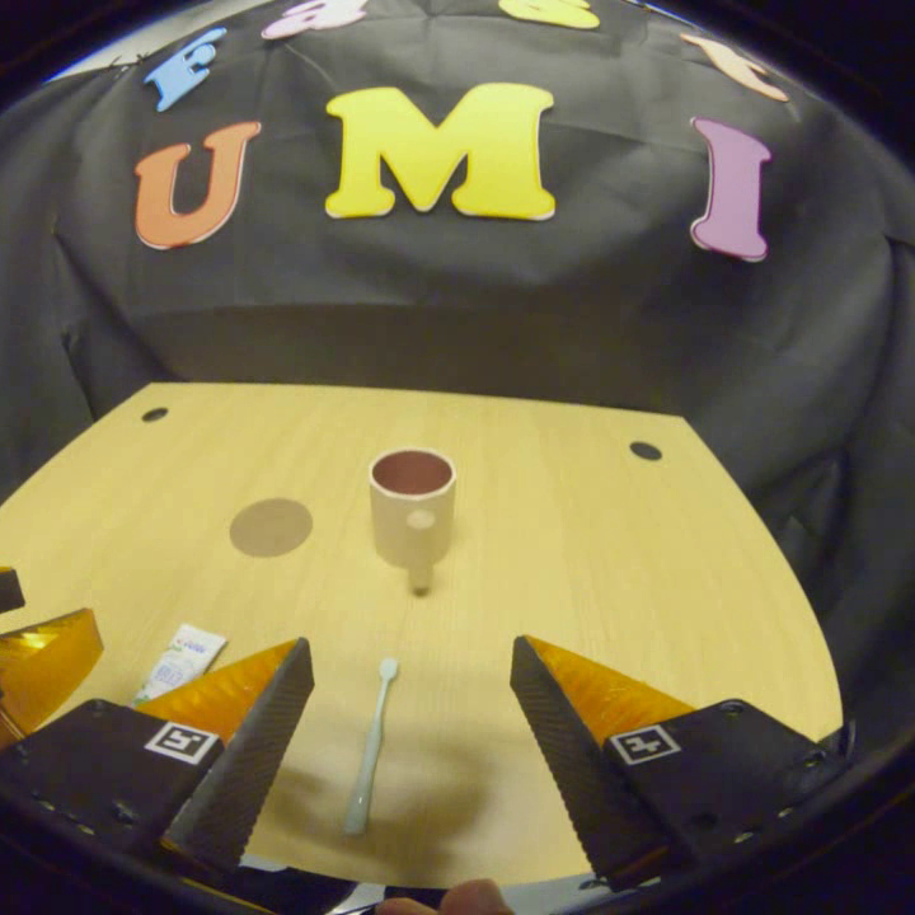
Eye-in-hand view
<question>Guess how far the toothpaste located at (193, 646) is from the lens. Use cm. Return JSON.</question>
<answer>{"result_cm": 28.2}</answer>
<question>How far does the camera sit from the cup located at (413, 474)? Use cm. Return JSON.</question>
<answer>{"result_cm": 37.3}</answer>
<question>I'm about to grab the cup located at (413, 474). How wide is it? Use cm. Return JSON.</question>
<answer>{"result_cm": 6.4}</answer>
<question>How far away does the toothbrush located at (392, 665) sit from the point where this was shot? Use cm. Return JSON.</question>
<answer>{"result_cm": 28.2}</answer>
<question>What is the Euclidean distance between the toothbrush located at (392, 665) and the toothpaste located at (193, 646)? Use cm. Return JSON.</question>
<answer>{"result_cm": 16.0}</answer>
